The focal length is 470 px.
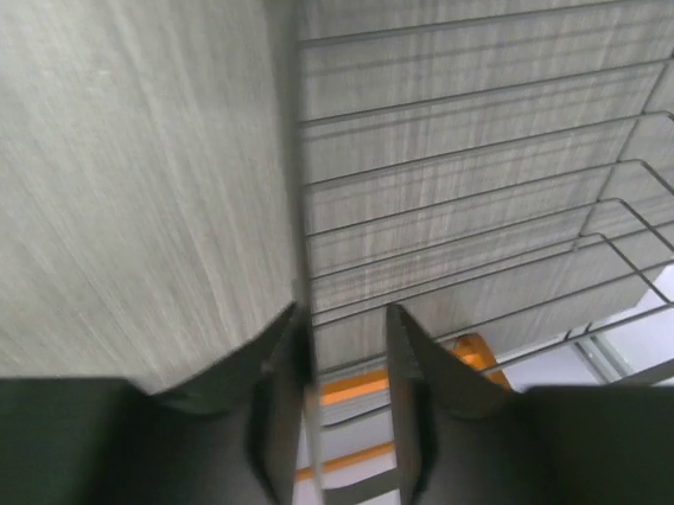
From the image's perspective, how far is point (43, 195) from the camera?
18.8 centimetres

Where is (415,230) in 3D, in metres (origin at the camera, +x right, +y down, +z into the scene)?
(0.048, -0.013, 0.280)

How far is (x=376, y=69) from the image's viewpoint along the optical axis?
19.5cm

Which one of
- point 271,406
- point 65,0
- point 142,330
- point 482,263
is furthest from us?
point 482,263

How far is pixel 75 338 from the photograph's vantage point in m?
0.25

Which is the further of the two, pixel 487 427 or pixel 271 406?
pixel 271 406

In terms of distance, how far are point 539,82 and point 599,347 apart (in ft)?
1.45

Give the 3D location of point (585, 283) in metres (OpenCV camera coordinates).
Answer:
(0.229, 0.029, 0.417)

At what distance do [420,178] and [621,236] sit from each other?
216 millimetres

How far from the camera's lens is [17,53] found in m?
0.15

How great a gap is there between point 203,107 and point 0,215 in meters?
0.09

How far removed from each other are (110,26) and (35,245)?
103mm

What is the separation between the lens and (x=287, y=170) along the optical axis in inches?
8.56

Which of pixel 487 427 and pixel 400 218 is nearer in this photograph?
pixel 487 427

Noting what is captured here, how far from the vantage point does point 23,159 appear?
0.17m

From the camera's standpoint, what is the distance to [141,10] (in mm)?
153

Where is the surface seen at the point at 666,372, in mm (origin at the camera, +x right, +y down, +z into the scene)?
(185, 68, 252)

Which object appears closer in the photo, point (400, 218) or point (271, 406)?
point (271, 406)

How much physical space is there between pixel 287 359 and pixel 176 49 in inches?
4.99

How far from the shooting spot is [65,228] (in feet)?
0.66

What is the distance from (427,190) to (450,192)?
0.02 meters

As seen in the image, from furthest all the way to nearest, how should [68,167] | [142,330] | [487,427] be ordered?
1. [142,330]
2. [68,167]
3. [487,427]

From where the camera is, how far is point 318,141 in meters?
0.21
